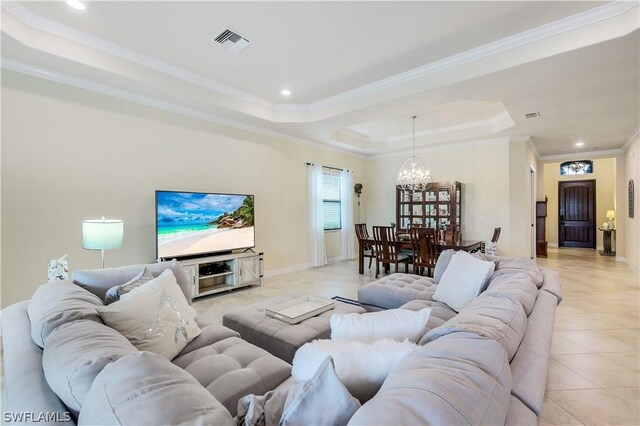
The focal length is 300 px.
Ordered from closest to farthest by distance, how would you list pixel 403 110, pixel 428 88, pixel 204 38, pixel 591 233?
1. pixel 204 38
2. pixel 428 88
3. pixel 403 110
4. pixel 591 233

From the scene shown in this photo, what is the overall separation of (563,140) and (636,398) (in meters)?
6.00

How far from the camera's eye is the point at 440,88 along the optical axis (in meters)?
3.54

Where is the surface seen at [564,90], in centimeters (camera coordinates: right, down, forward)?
(299, -150, 368)

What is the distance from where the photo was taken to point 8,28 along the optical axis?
258 centimetres

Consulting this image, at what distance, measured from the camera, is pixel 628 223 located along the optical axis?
665cm

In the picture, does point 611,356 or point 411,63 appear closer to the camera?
point 611,356

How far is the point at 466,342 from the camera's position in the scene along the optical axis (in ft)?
3.05

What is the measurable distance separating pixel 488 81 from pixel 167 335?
152 inches

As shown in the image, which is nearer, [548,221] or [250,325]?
[250,325]

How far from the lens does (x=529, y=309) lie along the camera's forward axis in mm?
1541

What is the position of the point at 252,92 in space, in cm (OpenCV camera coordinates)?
(-98, -175, 437)

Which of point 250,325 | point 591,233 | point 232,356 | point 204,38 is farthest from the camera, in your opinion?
point 591,233

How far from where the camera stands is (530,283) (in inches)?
73.8

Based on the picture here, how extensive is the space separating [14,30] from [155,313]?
2.94 m

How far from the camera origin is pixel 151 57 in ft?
11.2

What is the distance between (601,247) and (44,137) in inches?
525

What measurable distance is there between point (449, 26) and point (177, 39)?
265cm

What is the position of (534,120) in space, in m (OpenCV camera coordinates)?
(3.49, -1.51, 4.89)

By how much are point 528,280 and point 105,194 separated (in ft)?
14.2

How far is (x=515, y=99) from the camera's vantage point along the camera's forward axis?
3992 millimetres

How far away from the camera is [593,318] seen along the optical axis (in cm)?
339

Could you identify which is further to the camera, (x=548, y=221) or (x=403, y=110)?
(x=548, y=221)
